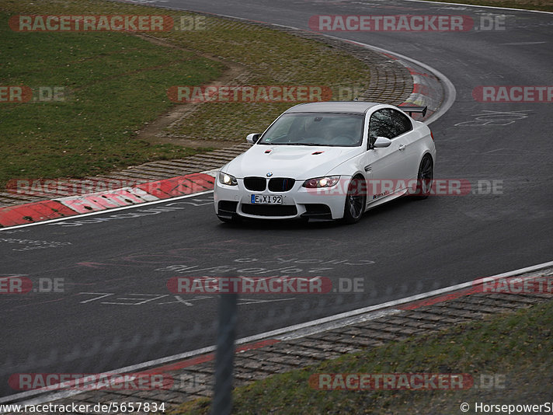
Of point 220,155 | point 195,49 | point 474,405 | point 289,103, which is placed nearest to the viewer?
point 474,405

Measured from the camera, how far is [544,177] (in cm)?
2788

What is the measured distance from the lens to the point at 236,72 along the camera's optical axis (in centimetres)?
4637

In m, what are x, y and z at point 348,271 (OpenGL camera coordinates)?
(0.80, -0.71, -19.00)

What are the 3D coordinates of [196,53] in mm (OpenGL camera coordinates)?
(-2399, 4601, -51144)

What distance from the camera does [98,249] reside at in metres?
21.6

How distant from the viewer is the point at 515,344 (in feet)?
43.1

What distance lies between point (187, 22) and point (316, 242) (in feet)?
131

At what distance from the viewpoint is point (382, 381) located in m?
11.8

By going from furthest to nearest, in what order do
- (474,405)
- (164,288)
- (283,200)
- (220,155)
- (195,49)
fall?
(195,49) > (220,155) > (283,200) > (164,288) > (474,405)

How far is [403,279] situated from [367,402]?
7273 mm

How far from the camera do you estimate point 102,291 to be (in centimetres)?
1804

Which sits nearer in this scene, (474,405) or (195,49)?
(474,405)

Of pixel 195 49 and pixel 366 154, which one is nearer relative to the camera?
pixel 366 154

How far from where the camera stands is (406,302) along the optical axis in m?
16.7

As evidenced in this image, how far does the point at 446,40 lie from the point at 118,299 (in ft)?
133

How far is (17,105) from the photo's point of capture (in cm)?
4000

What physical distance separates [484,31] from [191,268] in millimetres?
41767

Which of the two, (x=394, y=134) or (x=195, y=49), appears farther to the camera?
(x=195, y=49)

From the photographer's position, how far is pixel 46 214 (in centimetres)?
2568

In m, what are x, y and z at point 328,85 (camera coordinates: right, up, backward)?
(1.28, 3.01, -42.41)

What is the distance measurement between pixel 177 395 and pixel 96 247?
977cm

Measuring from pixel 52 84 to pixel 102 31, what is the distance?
1361 centimetres
